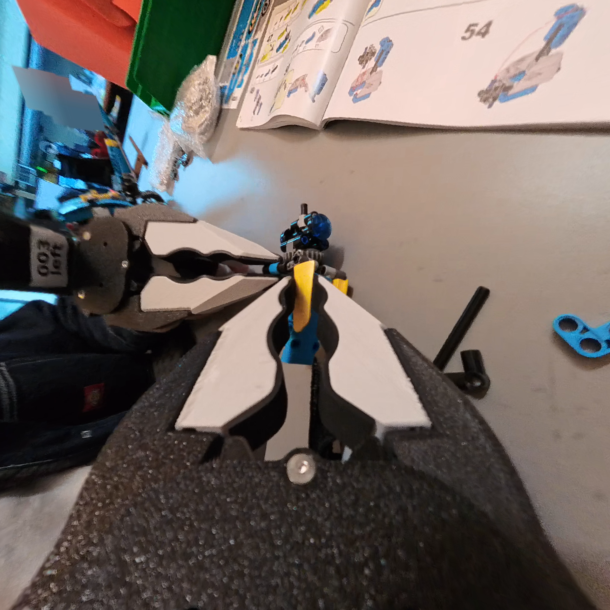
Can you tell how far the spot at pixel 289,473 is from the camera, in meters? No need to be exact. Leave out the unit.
0.05
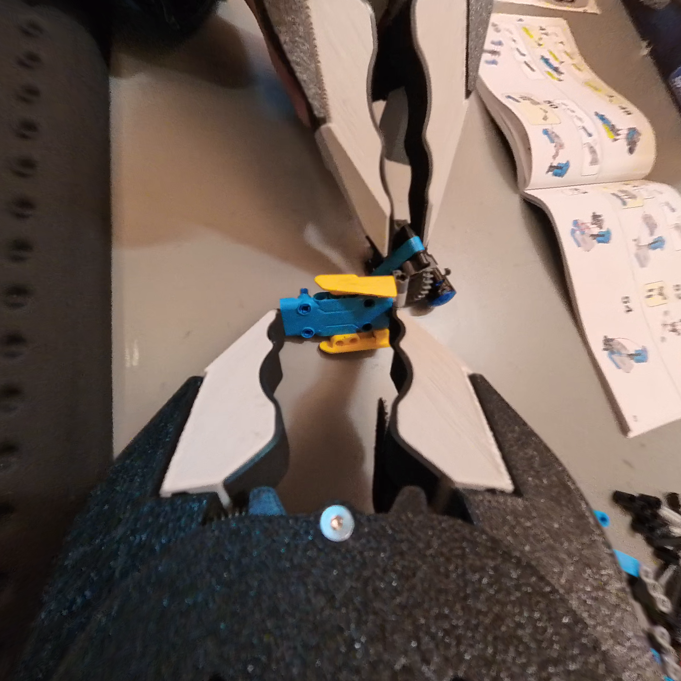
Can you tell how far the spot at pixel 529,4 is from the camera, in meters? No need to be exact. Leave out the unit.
0.28
